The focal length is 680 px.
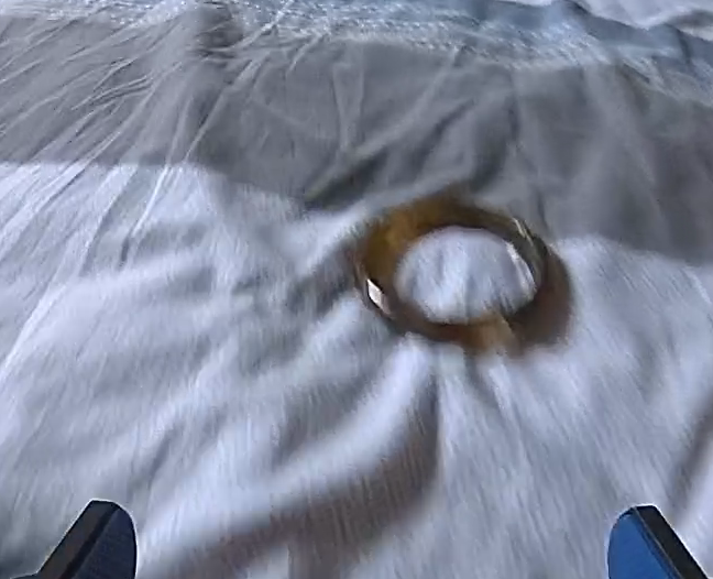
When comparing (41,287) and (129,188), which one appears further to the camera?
(129,188)

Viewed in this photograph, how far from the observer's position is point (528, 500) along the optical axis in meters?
0.197

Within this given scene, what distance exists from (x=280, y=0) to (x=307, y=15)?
1.29 inches

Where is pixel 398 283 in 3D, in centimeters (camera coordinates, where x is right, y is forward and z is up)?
(1.6, 25.7, 0.2)

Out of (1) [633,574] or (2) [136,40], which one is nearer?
(1) [633,574]

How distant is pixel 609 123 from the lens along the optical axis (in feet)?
1.107

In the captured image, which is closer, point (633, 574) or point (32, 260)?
point (633, 574)

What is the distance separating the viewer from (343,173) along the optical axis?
0.304 metres

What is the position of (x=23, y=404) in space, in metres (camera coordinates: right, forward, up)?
(-0.114, 0.210, -0.038)

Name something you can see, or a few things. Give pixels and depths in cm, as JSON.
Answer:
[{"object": "bed", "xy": [248, 195], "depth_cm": 28.7}]

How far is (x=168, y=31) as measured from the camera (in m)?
0.398

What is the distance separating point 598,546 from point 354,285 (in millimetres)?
128

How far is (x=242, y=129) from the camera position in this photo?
0.322 m

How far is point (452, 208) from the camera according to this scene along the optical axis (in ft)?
0.941

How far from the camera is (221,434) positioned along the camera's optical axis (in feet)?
0.667

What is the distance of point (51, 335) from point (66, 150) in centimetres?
12.1

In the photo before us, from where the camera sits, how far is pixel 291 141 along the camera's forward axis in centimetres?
31.8

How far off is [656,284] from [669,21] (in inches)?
12.05
